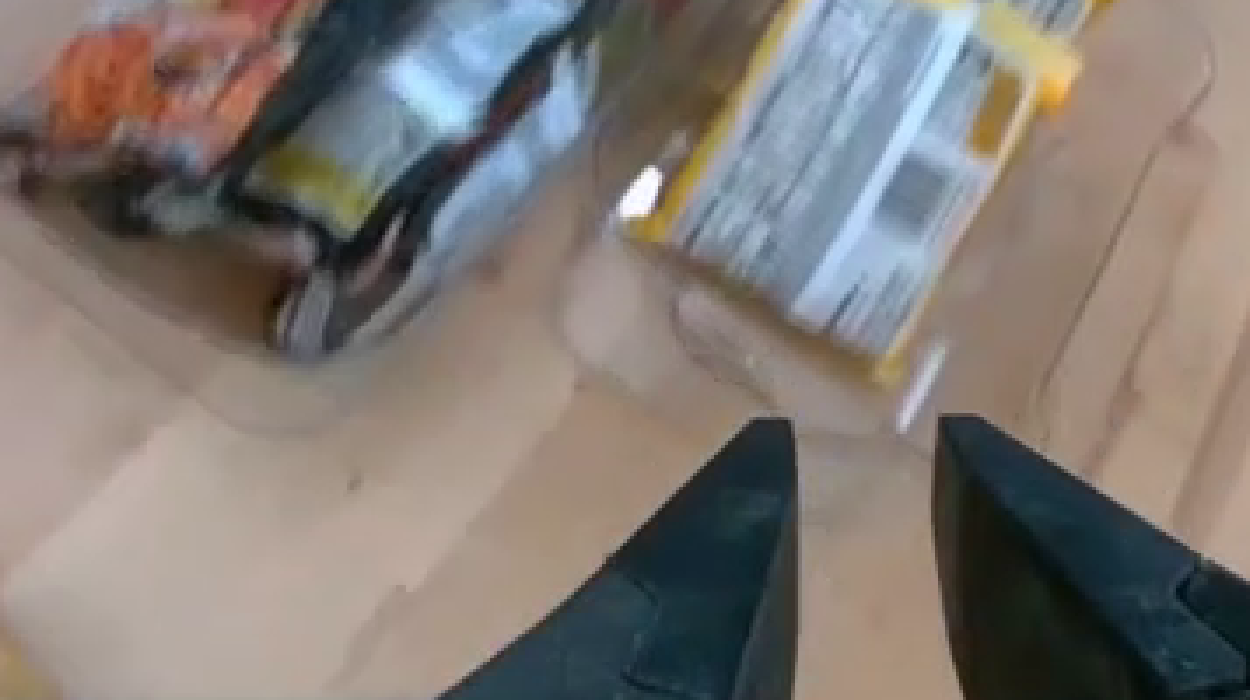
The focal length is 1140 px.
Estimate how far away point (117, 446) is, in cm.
34.2
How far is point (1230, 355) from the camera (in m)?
0.547
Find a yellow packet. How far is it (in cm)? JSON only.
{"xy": [821, 201], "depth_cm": 42.0}
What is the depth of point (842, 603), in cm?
41.5
